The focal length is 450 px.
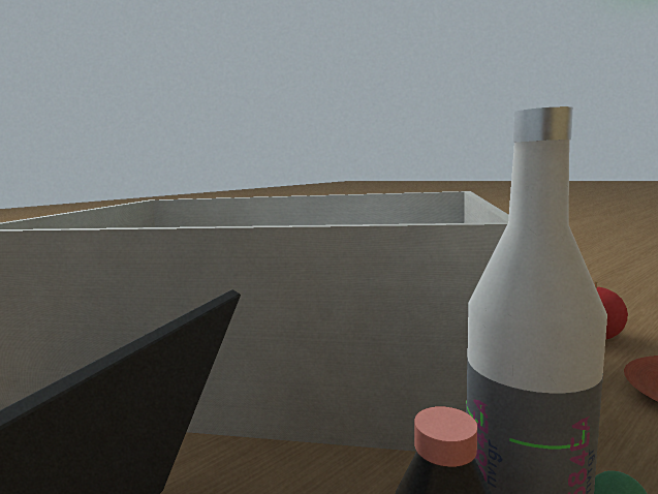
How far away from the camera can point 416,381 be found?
42.2cm

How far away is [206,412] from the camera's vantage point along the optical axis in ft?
1.551

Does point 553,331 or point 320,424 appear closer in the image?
point 553,331

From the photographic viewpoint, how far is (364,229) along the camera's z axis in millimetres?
404

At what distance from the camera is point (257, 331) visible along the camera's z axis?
0.443 metres

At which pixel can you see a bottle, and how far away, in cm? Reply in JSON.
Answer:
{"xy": [537, 330], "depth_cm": 23.9}

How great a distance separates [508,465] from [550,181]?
0.163 m

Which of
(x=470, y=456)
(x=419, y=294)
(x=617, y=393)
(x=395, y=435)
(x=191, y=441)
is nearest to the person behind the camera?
(x=470, y=456)

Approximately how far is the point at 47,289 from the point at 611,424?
609 millimetres

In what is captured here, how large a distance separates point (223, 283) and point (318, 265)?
0.098 m

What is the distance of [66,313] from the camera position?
48.3 cm

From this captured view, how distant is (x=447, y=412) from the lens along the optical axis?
23.1 cm

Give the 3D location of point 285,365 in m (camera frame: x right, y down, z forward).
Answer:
(-0.043, 0.117, 0.445)

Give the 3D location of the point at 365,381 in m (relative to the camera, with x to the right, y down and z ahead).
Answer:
(0.035, 0.129, 0.432)

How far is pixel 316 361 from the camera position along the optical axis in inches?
17.22

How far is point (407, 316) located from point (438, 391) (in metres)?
0.077

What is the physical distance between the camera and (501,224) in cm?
38.1

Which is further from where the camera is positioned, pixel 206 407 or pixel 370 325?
pixel 206 407
